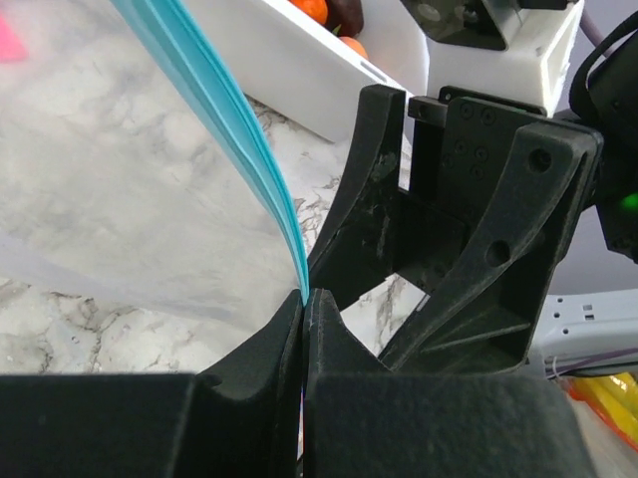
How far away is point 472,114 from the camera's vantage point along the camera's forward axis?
6.47 inches

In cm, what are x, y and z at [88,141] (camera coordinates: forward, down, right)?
(38.1, -8.5, -20.2)

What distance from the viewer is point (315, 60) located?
43.6cm

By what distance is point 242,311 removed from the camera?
42.3 cm

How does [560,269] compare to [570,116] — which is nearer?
[570,116]

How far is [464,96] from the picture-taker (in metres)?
0.178

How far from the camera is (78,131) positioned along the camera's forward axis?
37.8 cm

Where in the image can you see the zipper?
(232, 124)

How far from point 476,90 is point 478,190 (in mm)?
42

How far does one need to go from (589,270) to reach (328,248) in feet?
2.211

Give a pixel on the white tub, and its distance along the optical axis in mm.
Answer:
(301, 69), 454 mm

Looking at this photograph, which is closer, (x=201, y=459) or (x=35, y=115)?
(x=201, y=459)

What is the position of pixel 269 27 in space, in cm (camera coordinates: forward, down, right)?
(40.4, -19.7, -4.6)

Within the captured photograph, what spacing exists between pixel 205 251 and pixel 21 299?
0.153 metres

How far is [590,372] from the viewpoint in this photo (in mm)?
739

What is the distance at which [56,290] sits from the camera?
0.327 m

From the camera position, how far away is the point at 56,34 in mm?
395

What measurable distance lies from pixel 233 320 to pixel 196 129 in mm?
204

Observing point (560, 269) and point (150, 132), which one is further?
point (560, 269)
